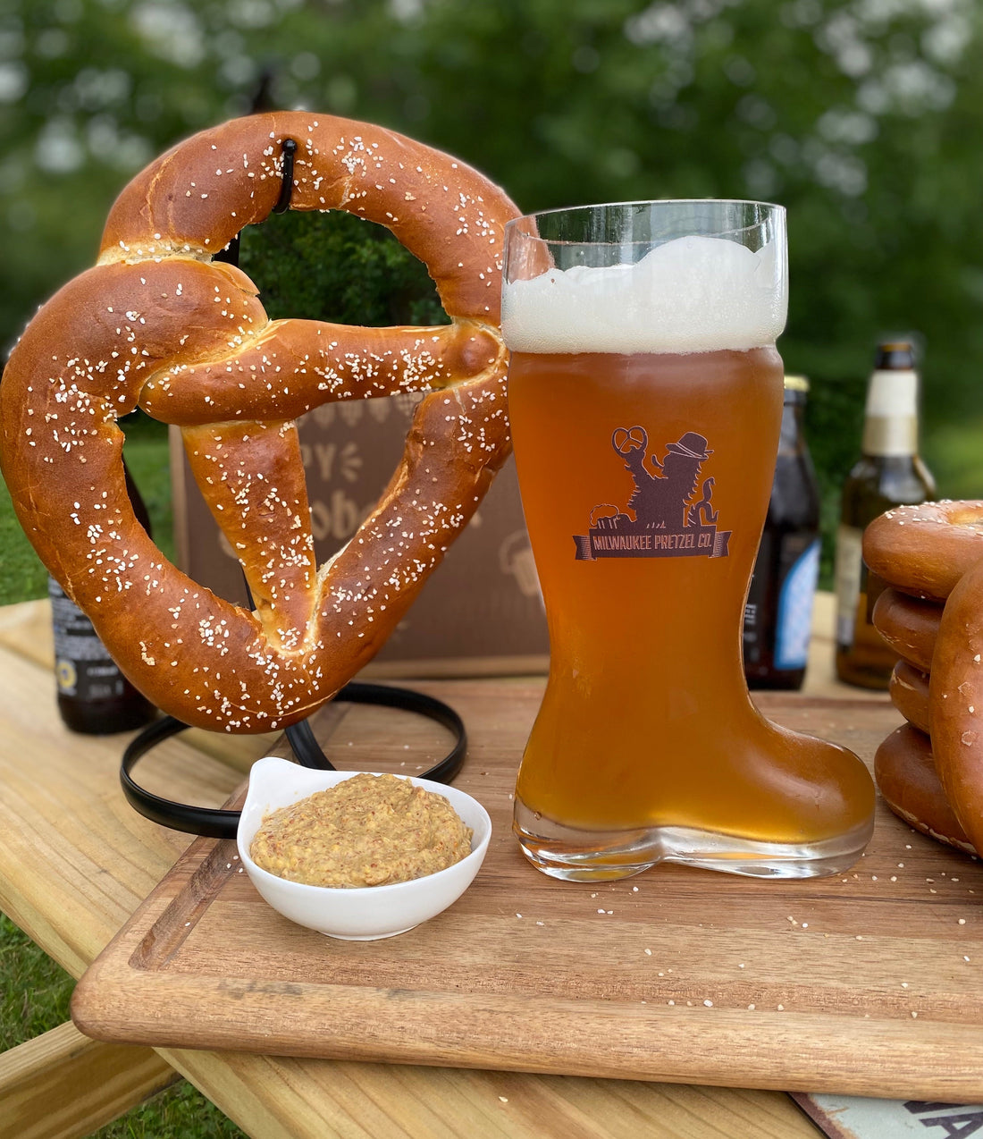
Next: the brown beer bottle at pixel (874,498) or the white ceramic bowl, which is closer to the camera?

white ceramic bowl

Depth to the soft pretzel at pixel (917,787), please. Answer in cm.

66.6

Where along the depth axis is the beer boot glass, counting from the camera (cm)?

62.5

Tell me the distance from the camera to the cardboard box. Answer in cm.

87.3

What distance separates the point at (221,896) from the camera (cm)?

62.9

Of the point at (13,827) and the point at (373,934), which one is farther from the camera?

point at (13,827)

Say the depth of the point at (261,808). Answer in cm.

64.0

